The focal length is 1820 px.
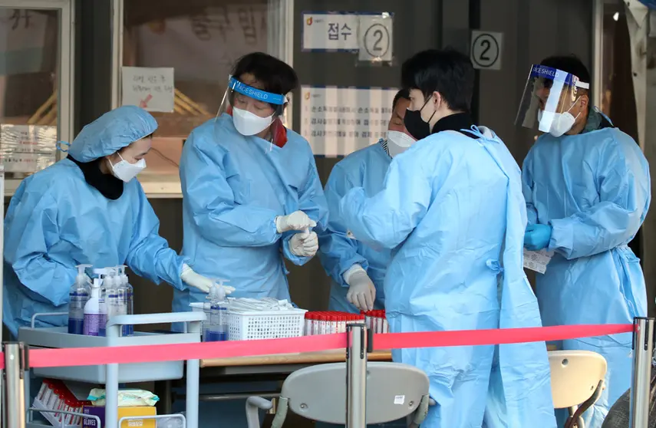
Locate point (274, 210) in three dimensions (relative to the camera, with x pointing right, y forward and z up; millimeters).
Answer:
(-225, 7609, 14)

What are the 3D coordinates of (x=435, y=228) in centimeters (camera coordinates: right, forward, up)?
(34, 577, -5)

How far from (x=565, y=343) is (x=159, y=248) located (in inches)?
74.4

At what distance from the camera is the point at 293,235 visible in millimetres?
7504

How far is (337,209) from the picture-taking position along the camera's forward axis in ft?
27.1

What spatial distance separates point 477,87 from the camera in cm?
1135

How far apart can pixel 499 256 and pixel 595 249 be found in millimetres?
1856

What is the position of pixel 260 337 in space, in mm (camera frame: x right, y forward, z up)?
(-232, 6262, -427)

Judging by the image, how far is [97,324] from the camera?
611cm

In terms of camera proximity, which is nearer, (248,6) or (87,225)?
(87,225)

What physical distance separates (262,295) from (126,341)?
180 centimetres

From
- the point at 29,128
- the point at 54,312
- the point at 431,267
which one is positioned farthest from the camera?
the point at 29,128

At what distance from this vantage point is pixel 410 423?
227 inches

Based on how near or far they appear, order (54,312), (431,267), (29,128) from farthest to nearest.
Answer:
(29,128)
(54,312)
(431,267)

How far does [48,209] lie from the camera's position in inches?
273

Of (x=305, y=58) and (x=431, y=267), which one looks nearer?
(x=431, y=267)

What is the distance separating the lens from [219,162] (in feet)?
24.3

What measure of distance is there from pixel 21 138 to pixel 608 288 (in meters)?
3.87

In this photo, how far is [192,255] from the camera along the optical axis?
7523 mm

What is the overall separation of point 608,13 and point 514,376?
20.0ft

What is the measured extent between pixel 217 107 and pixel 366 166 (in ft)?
8.60

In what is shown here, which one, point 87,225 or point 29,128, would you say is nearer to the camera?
point 87,225

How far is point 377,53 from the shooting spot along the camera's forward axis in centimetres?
1098
